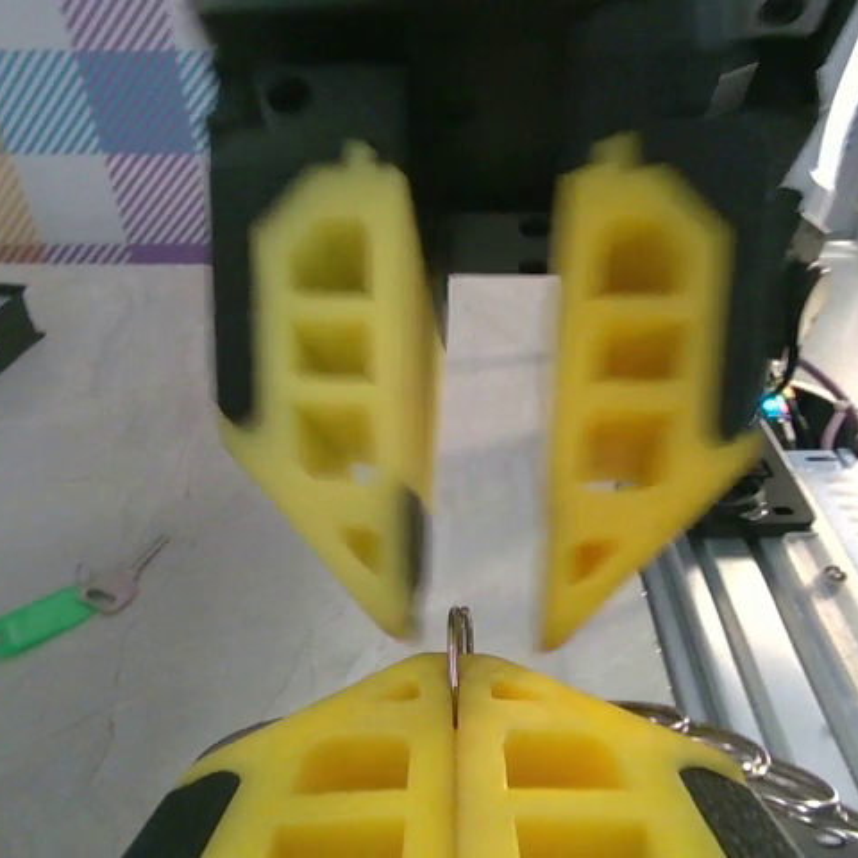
lateral move to align with the green key near (40, 622)	left 19.0 cm
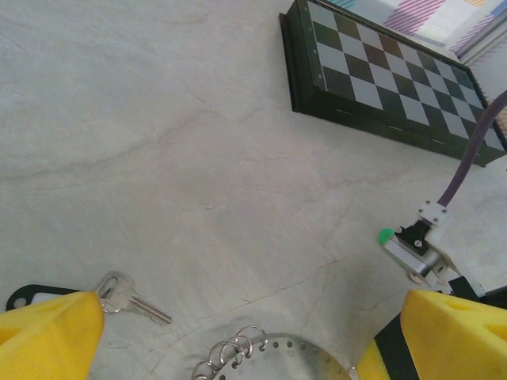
lateral move to align with the small silver key near (131, 297)	left 7.8 cm
